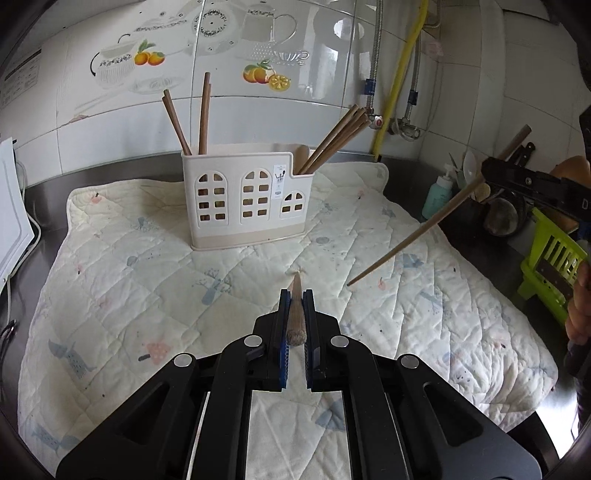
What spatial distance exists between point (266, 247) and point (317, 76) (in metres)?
0.380

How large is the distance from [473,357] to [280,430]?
0.800 ft

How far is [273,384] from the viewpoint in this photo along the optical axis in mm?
64

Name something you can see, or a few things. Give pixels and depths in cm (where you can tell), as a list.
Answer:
- white utensil holder (243, 199): 30.5 cm
- chopstick (295, 314)
- quilted mat (110, 281): 23.1 cm
- green basket (553, 259)

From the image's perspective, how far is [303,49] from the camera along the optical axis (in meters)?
0.354

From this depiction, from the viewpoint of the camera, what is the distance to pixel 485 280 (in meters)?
0.329

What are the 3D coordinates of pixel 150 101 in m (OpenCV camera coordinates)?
(-0.283, -0.262, 0.307)

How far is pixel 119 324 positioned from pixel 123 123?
0.372 m

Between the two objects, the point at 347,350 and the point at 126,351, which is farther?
the point at 126,351

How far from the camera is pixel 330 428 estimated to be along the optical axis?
0.464ft

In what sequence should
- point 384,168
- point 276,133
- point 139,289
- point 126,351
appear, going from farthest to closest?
point 384,168, point 276,133, point 139,289, point 126,351

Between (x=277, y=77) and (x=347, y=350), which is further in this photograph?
(x=277, y=77)

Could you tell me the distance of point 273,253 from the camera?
0.335m

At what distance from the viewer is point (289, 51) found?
0.349 metres

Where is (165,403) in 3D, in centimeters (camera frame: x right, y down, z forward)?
(-3.8, 4.7, 4.3)

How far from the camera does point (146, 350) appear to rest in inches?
6.77

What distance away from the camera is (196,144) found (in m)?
0.399

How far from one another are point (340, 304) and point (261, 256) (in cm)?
13.1
